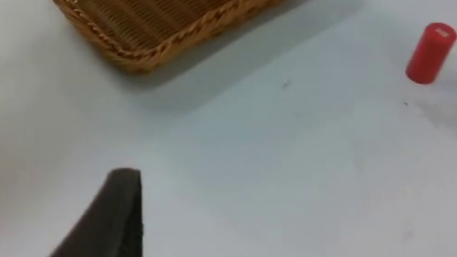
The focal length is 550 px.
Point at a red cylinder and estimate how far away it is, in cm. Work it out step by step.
Location: (430, 54)
Opposite edges: (416, 82), (445, 24)
Size in pixels = sqrt((445 - 416)^2 + (82 - 24)^2) = 65 px
Actual size: about 6.6 cm
Distance from the camera = focal length * actual size / size in pixels = 550 * 6.6 / 65 = 55.8 cm
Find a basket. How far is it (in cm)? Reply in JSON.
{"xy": [139, 54], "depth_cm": 51.0}
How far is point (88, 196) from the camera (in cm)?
47.3
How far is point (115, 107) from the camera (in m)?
0.539
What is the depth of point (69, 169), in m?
0.491
